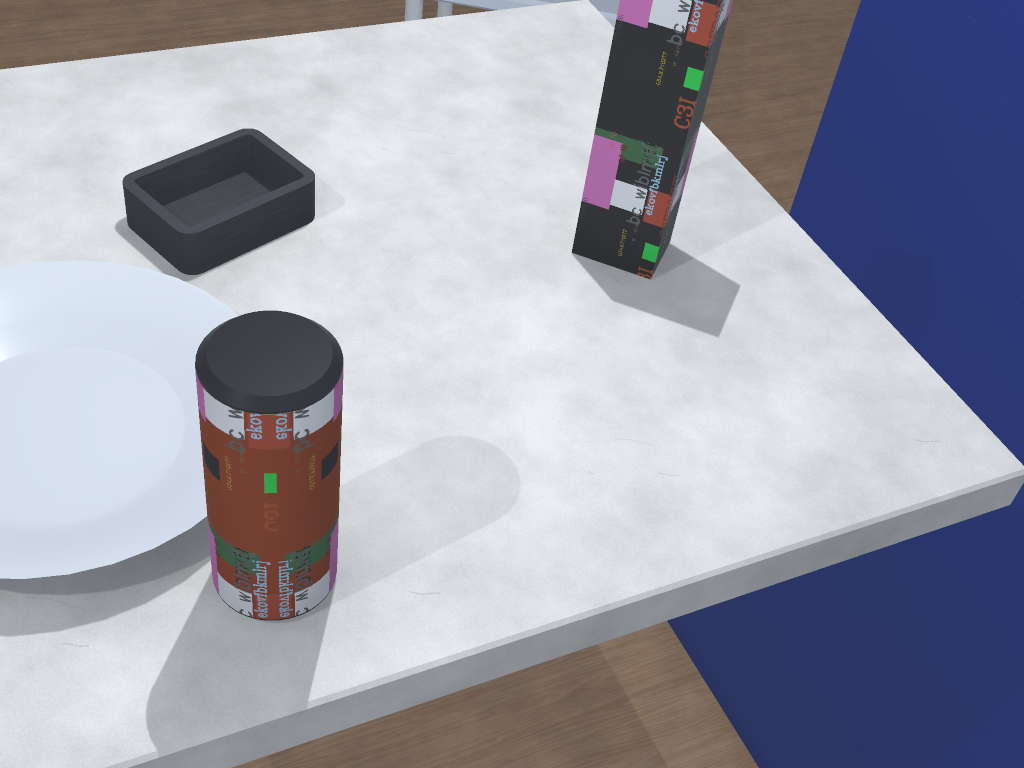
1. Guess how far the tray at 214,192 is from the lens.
About 73.0 centimetres.
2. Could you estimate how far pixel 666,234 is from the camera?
About 72.0 centimetres.
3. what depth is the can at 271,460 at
About 45.7 centimetres.
